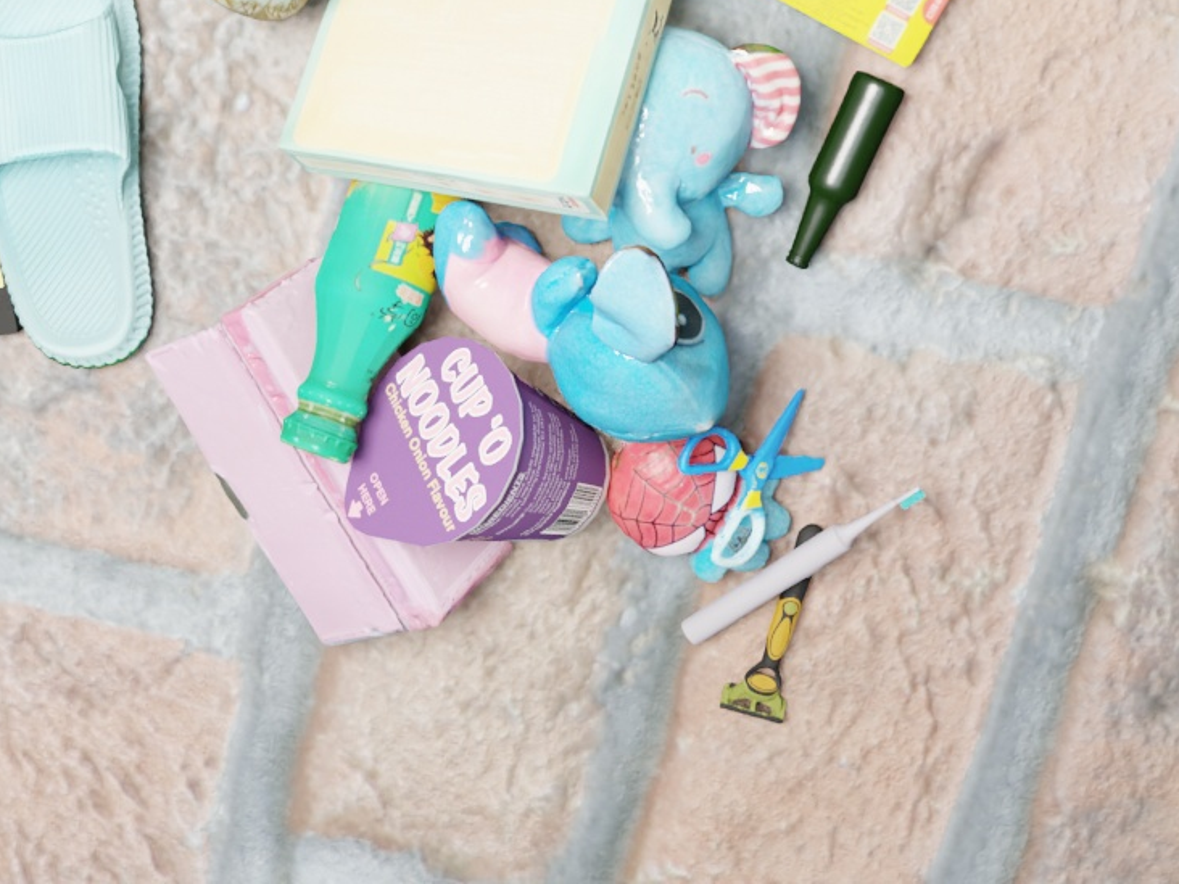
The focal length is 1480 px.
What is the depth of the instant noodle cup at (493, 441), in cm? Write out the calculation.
Endpoints: (349, 463), (608, 463)
Physical size ≈ 15.7 cm
Size in the image = 608 - 349 = 259 px
Distance from the camera = focal length × physical size / size in the image = 1480 × 15.7 / 259 = 89.7 cm
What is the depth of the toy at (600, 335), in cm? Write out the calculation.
Endpoints: (449, 205), (717, 424)
Physical size ≈ 19.6 cm
Size in the image = √((717 - 449)² + (424 - 205)²) = 346 px
Distance from the camera = focal length × physical size / size in the image = 1480 × 19.6 / 346 = 83.8 cm
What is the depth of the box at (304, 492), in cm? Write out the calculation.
Endpoints: (233, 312), (437, 625)
Physical size ≈ 23.9 cm
Size in the image = √((437 - 233)² + (625 - 312)²) = 374 px
Distance from the camera = focal length × physical size / size in the image = 1480 × 23.9 / 374 = 94.6 cm
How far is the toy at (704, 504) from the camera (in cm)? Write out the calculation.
Endpoints: (608, 511), (787, 511)
Physical size ≈ 11.3 cm
Size in the image = 787 - 608 = 179 px
Distance from the camera = focal length × physical size / size in the image = 1480 × 11.3 / 179 = 93.4 cm
